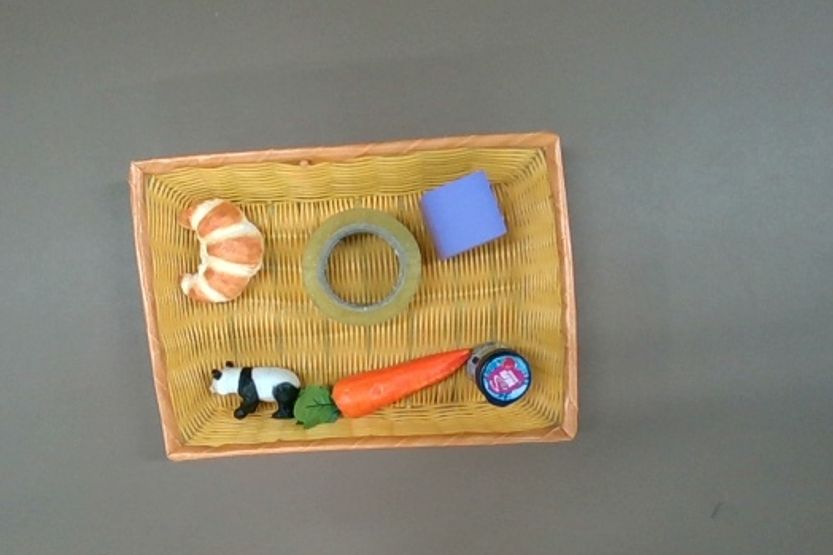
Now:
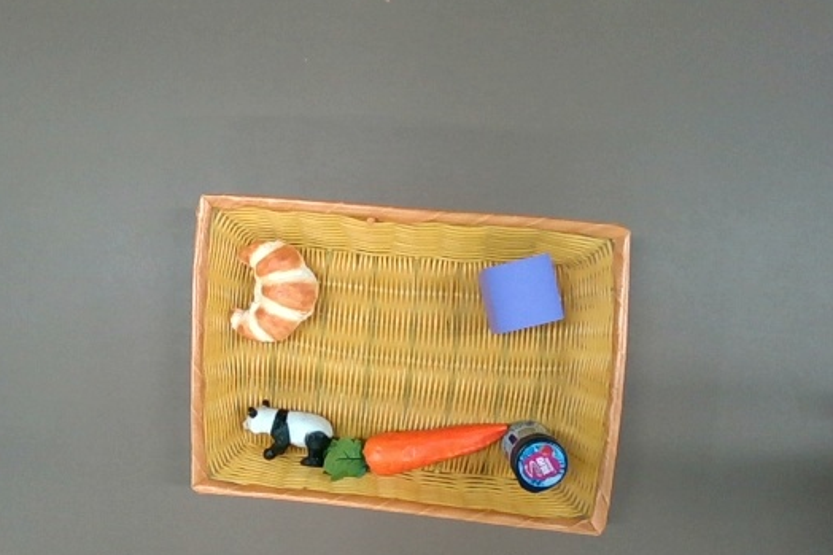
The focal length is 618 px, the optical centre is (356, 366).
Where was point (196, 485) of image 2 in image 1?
[171, 454]
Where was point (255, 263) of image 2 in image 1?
[196, 224]
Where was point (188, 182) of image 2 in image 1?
[117, 154]
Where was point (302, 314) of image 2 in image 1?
[251, 268]
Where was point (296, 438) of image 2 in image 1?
[264, 393]
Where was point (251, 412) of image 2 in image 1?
[216, 374]
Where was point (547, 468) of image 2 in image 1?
[512, 380]
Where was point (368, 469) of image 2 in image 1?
[339, 413]
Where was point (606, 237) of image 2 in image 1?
[537, 146]
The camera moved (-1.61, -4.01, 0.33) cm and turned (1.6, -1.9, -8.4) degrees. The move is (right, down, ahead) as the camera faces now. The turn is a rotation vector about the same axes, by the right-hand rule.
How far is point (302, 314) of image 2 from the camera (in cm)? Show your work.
In image 1: (251, 268)
Lens distortion: small
Without the rotation = (251, 268) rotated by (-1.6, 1.9, 8.4) degrees = (286, 273)
Disparity in y = 273 − 314 = -41 px
Pixels from centre = 273 − 366 = -93 px
Depth = (focal length × move down − pixels from centre × move ahead) / disparity = (618 × (-4.01) − (-93) × 0.33) / (-41) = (-2478.18 − (-30.69)) / (-41) = -2447.49 / (-41) = 59.7 cm
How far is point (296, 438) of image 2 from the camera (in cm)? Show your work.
In image 1: (264, 393)
Lens distortion: small
Without the rotation = (264, 393) rotated by (-1.6, 1.9, 8.4) degrees = (280, 398)
Disparity in y = 398 − 438 = -40 px
Pixels from centre = 398 − 366 = 32 px
Depth = (focal length × move down − pixels from centre × move ahead) / disparity = (618 × (-4.01) − 32 × 0.33) / (-40) = (-2478.18 − 10.56) / (-40) = -2488.74 / (-40) = 62.2 cm
